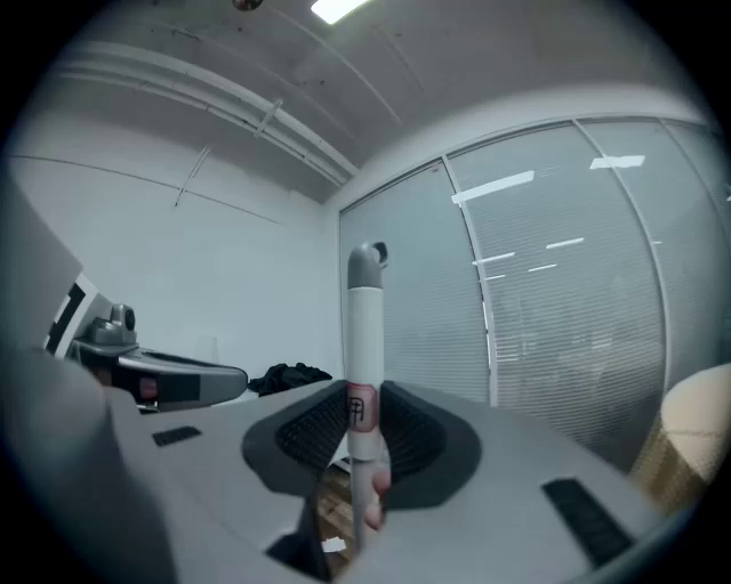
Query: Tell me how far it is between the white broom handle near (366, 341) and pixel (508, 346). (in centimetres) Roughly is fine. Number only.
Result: 99
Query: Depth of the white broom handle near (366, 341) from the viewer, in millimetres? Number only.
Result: 99
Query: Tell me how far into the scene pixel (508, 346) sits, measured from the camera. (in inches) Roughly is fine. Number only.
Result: 28
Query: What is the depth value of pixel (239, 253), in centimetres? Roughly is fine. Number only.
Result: 111
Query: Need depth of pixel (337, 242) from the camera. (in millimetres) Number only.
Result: 1619
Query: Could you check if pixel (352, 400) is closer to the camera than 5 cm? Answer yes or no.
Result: No.
